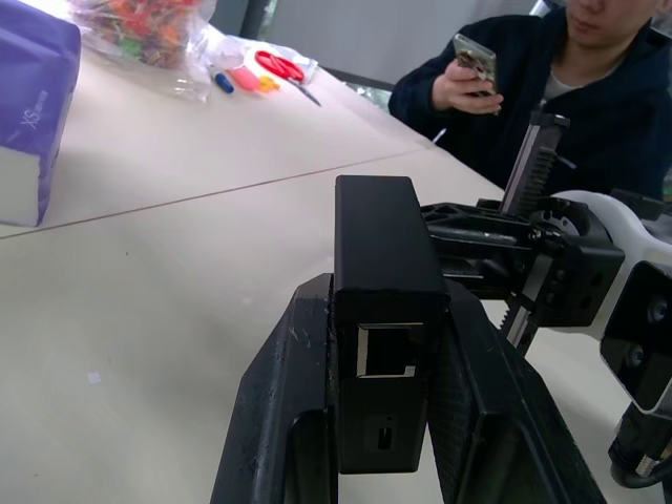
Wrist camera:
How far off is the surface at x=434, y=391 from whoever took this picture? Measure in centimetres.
7.7 centimetres
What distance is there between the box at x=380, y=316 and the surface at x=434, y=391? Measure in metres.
0.019 metres
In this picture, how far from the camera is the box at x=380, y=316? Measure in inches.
2.8 inches
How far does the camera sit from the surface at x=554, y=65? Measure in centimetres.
77.6 centimetres
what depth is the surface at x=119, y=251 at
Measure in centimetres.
22.0 centimetres
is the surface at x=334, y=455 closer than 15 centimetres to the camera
yes
